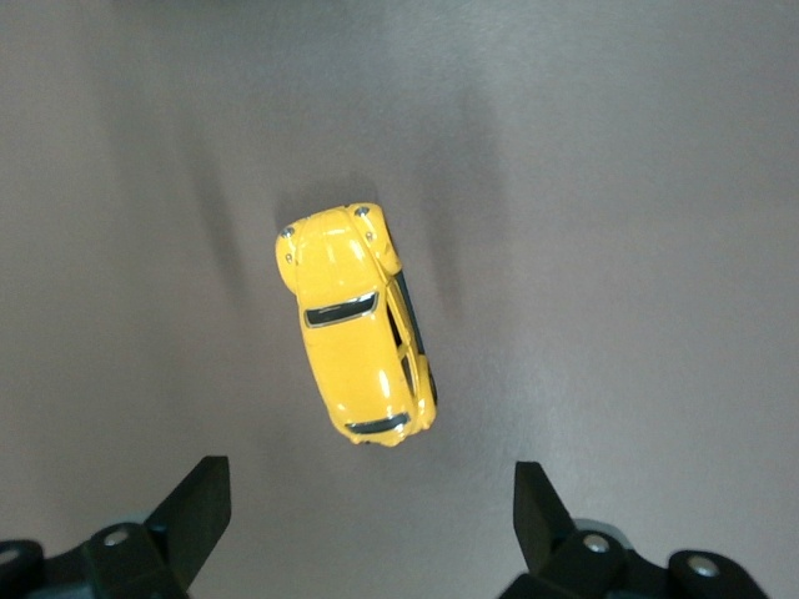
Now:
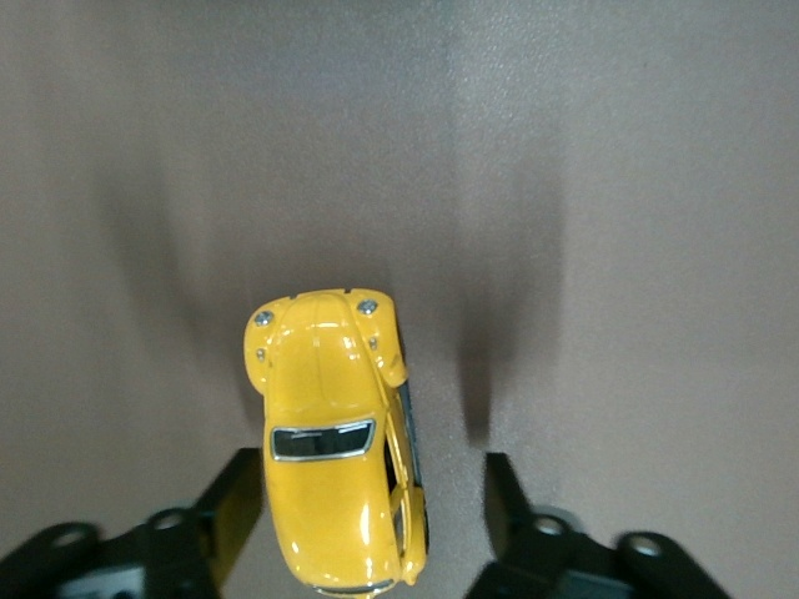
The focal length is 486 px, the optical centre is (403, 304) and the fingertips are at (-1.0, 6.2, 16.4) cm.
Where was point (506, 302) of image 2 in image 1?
[466, 200]
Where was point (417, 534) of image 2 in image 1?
[425, 386]
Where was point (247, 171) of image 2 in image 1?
[260, 128]
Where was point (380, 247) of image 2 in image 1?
[366, 172]
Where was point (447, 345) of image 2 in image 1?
[428, 241]
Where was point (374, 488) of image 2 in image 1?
[383, 339]
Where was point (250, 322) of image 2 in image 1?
[278, 237]
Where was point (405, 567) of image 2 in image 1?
[417, 405]
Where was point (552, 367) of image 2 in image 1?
[510, 246]
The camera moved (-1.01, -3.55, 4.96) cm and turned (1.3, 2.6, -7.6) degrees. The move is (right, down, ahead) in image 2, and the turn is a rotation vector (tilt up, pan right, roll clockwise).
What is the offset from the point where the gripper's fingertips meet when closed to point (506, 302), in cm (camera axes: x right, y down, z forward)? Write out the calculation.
In image 1: (466, 200)
Lens distortion: small
Corrected for the turn = (466, 200) rotated by (-1.3, -2.6, 7.6) degrees = (456, 220)
Disparity in y = 220 − 302 = -82 px
Pixels from centre = 220 − 304 = -84 px
Depth = (focal length × move down − pixels from centre × move ahead) / disparity = (486 × (-3.55) − (-84) × 4.96) / (-82) = (-1725.3 − (-416.64)) / (-82) = -1308.66 / (-82) = 16.0 cm
Right of the camera = (x − centre x) × depth / focal length = (506 − 403) × 16.0 / 486 = 3.4 cm
Down from the camera = (y − centre y) × depth / focal length = (302 − 304) × 16.0 / 486 = -0.1 cm
From the fingertips = (right, down, depth) − fingertips = (3.4, -0.1, 16.0) − (-1.0, 6.2, 16.4) = (4.4, -6.3, -0.4) cm
Would the fingertips close on that exact spot? no
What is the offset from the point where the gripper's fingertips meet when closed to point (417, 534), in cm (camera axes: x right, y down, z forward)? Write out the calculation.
In image 1: (425, 386)
Lens distortion: small
Corrected for the turn = (425, 386) rotated by (-1.3, -2.6, 7.6) degrees = (391, 398)
Disparity in y = 398 − 534 = -136 px
Pixels from centre = 398 − 304 = 94 px
Depth = (focal length × move down − pixels from centre × move ahead) / disparity = (486 × (-3.55) − 94 × 4.96) / (-136) = (-1725.3 − 466.24) / (-136) = -2191.54 / (-136) = 16.1 cm
Right of the camera = (x − centre x) × depth / focal length = (417 − 403) × 16.1 / 486 = 0.5 cm
Down from the camera = (y − centre y) × depth / focal length = (534 − 304) × 16.1 / 486 = 7.6 cm
From the fingertips = (right, down, depth) − fingertips = (0.5, 7.6, 16.1) − (-1.0, 6.2, 16.4) = (1.5, 1.4, -0.3) cm
Would the fingertips close on that exact spot? maybe
